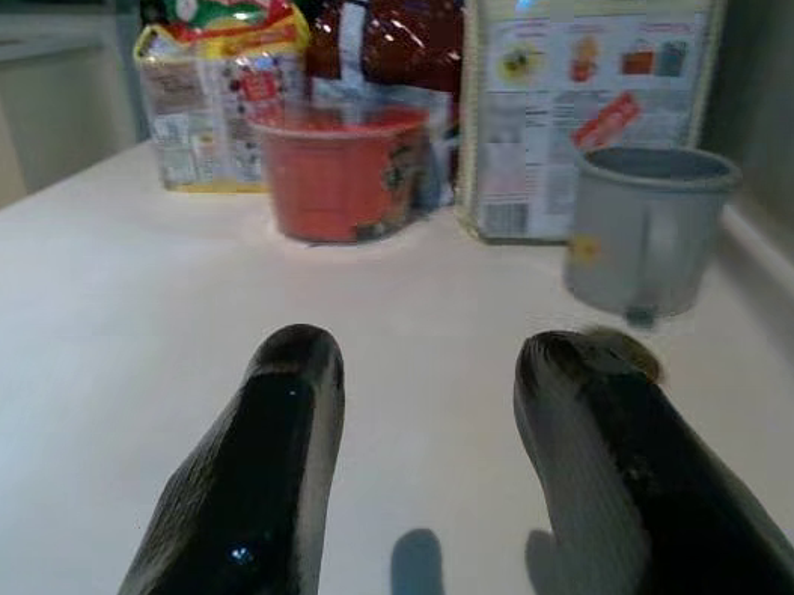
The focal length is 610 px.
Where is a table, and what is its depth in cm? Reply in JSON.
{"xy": [80, 344], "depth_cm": 32.3}
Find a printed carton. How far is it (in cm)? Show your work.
Position in the image: (597, 85)
Opposite edges: (468, 91), (706, 99)
Apparent span = sqrt((706 - 468)**2 + (99 - 91)**2) = 238 px
Real span ~ 14.6 cm
Distance = focal length * real span / apparent span = 610 * 14.6 / 238 = 37.4 cm
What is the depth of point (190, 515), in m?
0.060
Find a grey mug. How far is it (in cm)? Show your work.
Position in the image: (648, 231)
Opposite edges: (575, 202), (711, 253)
Apparent span = sqrt((711 - 575)**2 + (253 - 202)**2) = 145 px
Real span ~ 7.5 cm
Distance = focal length * real span / apparent span = 610 * 7.5 / 145 = 31.6 cm
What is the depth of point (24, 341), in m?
0.325
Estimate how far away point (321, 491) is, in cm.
7.8
